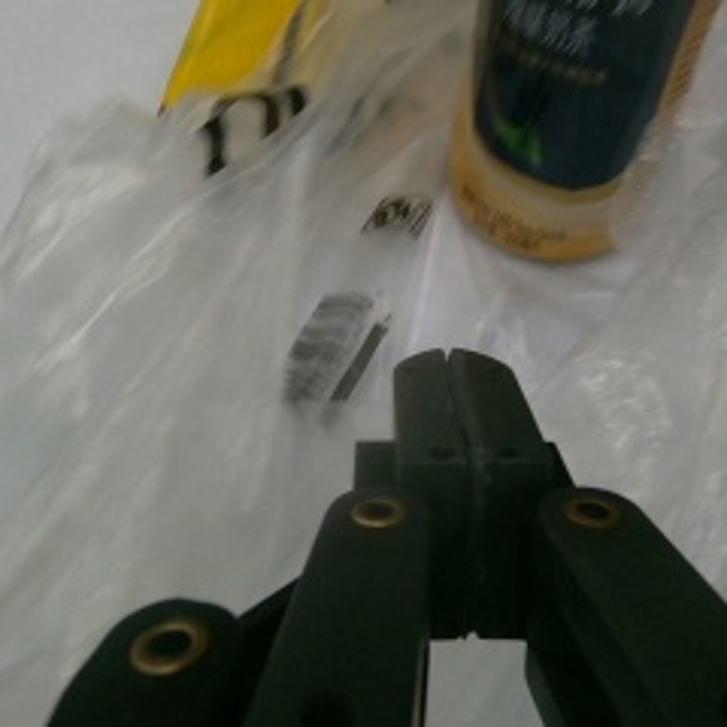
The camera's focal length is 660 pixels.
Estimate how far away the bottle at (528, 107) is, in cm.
15.8
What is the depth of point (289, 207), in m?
0.202
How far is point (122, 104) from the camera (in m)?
0.225
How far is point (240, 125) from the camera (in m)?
0.206
